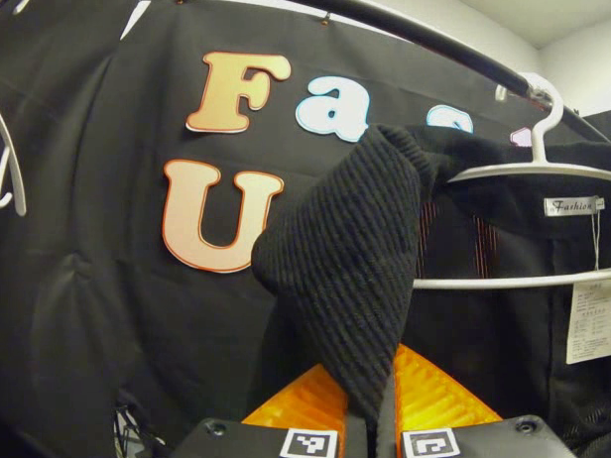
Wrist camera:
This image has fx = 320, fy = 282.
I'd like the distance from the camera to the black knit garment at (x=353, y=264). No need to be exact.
The camera sees the black knit garment at (x=353, y=264) at a depth of 12 cm.

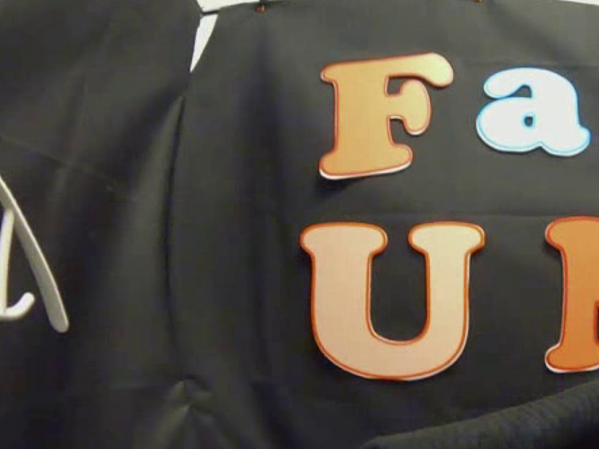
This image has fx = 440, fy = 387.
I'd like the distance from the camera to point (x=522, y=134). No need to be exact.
The camera sees point (x=522, y=134) at a depth of 72 cm.

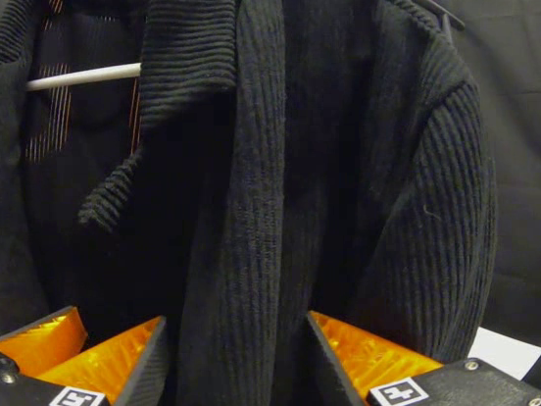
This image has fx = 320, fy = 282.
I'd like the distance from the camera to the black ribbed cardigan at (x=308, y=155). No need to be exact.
The camera sees the black ribbed cardigan at (x=308, y=155) at a depth of 13 cm.

